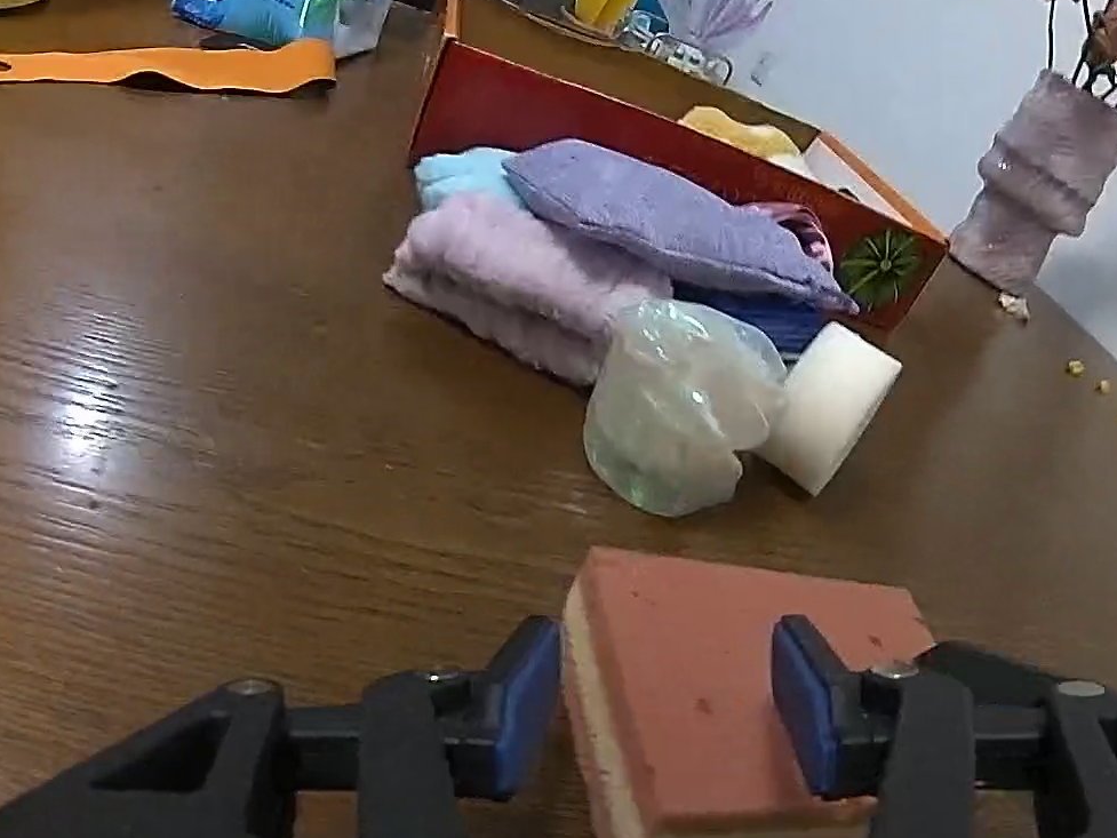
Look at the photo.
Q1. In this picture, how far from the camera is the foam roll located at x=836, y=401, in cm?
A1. I'd estimate 29 cm.

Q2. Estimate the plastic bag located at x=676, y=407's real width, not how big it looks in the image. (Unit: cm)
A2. The plastic bag located at x=676, y=407: about 6 cm.

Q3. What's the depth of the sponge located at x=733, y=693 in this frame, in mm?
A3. Approximately 165 mm.

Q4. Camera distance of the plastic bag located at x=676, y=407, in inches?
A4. The depth is 10 in.

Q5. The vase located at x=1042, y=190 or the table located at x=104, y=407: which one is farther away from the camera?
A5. The vase, by depth.

